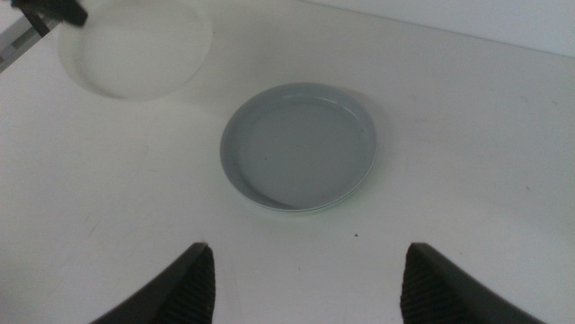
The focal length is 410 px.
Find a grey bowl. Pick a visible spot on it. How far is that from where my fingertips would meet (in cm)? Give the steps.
Where the fingertips would meet: at (306, 273), depth ≈ 11.9 cm
Grey bowl: at (298, 148), depth ≈ 48.5 cm
Forward = object depth − fingertip depth = 48.5 − 11.9 = 36.6 cm
Right of the fingertips ≈ 1.3 cm
Down from the fingertips ≈ -5.0 cm
Total distance = √(forward² + right² + down²) = √(36.6² + 1.3² + (-5.0)²) = 37.0 cm
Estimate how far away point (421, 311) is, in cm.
10.3
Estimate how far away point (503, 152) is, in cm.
44.6
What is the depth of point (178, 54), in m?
0.54
